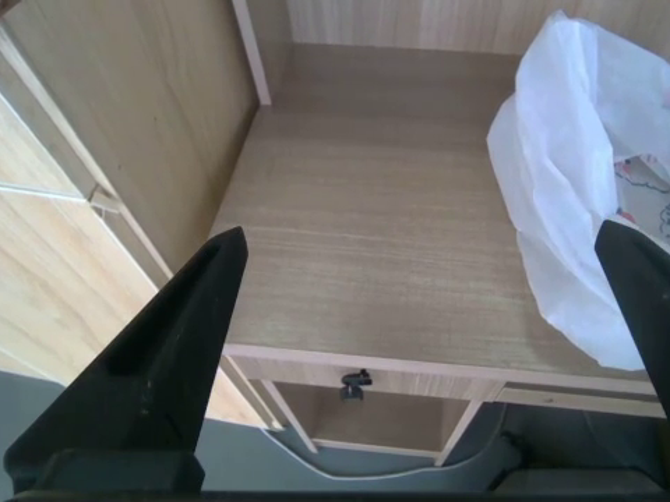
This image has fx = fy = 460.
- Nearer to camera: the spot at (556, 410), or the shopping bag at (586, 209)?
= shopping bag at (586, 209)
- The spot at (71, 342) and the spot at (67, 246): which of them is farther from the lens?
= spot at (71, 342)
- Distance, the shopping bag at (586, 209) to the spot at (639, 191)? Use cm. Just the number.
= 17.9
